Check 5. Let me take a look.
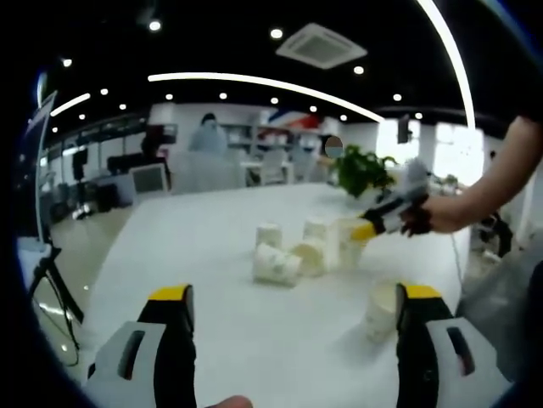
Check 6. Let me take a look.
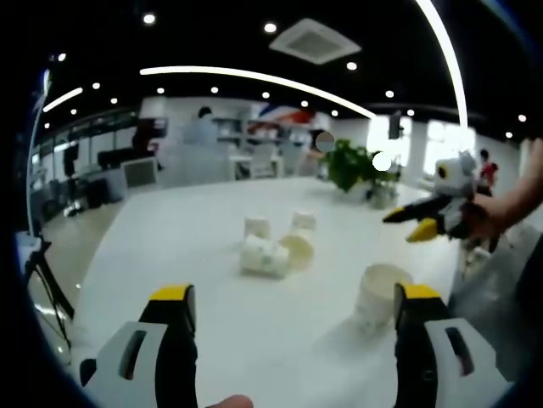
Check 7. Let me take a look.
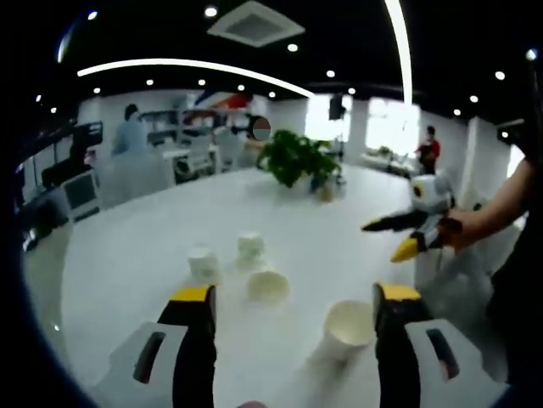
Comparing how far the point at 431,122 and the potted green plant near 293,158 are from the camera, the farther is the point at 431,122.
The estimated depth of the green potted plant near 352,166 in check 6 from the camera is 74.3 centimeters.
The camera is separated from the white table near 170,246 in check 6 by 37.5 centimeters.
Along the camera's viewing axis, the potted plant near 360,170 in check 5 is 72.8 centimeters out.
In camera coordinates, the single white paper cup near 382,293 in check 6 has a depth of 17.3 centimeters.
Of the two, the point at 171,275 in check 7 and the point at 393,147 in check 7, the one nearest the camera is the point at 171,275 in check 7.
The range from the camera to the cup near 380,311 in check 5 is 16.9 centimeters.
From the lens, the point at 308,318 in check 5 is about 25.4 centimeters away.
